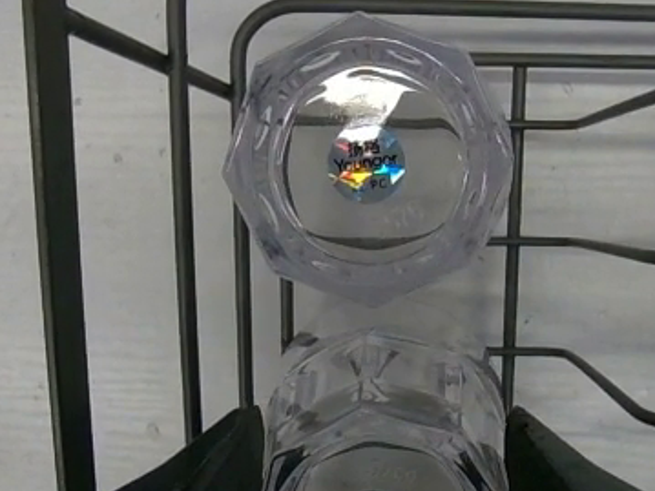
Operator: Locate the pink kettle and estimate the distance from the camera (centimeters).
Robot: not in frame
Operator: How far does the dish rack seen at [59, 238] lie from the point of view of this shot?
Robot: 10.8 cm
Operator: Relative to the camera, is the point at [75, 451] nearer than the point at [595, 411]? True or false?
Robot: true
